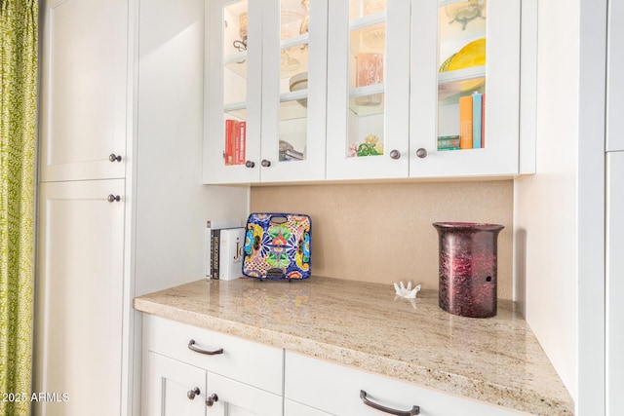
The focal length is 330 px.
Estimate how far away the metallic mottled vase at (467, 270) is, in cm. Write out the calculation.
Opposite edges: (467, 222), (467, 317)
Physical span ≈ 28.9 cm
Apparent span = 317 − 222 = 95 px
Distance = focal length × physical span ÷ apparent span = 330 × 28.9 ÷ 95 = 100.4 cm
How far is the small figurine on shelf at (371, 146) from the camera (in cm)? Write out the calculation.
Opposite edges: (356, 147), (382, 147)
Physical span ≈ 9.3 cm
Apparent span = 382 − 356 = 26 px
Distance = focal length × physical span ÷ apparent span = 330 × 9.3 ÷ 26 = 118.0 cm
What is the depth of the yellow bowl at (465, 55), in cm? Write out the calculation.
Opposite edges: (448, 63), (485, 56)
Physical span ≈ 11.5 cm
Apparent span = √((485 − 448)² + (63 − 56)²) = 38 px
Distance = focal length × physical span ÷ apparent span = 330 × 11.5 ÷ 38 = 99.9 cm
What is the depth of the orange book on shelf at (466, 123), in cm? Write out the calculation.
Opposite edges: (466, 96), (465, 149)
Physical span ≈ 16.4 cm
Apparent span = √((466 − 465)² + (149 − 96)²) = 53 px
Distance = focal length × physical span ÷ apparent span = 330 × 16.4 ÷ 53 = 102.1 cm
